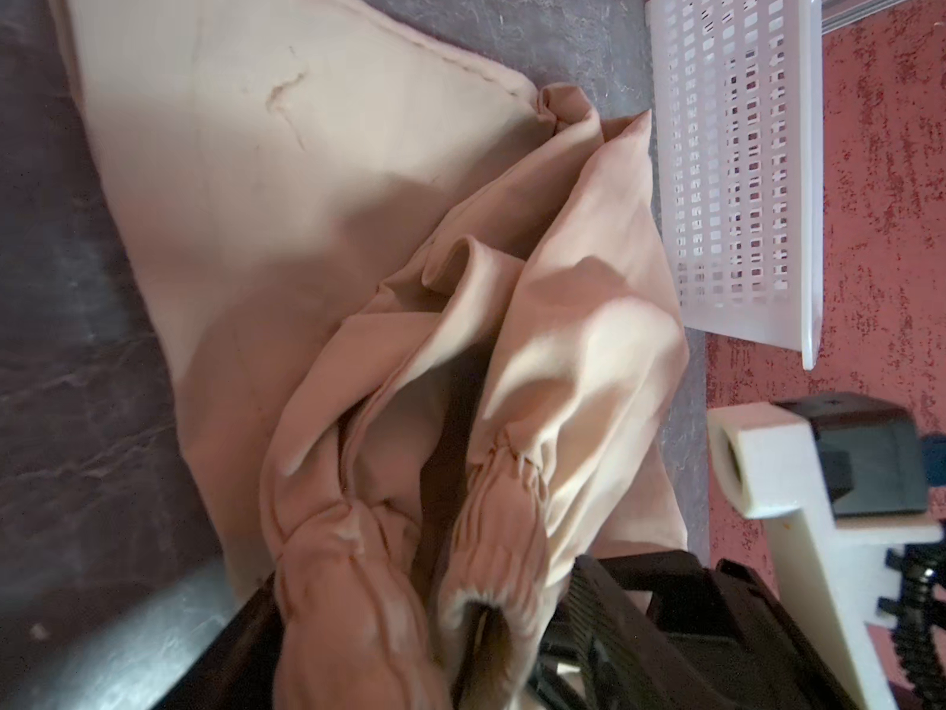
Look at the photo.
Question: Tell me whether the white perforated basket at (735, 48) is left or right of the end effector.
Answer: Right

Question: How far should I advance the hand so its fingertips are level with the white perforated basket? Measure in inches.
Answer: 11.7 in

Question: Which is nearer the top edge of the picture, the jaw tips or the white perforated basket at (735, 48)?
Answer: The white perforated basket at (735, 48)

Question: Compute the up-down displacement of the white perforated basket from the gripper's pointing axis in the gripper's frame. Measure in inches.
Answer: 5.6 in up

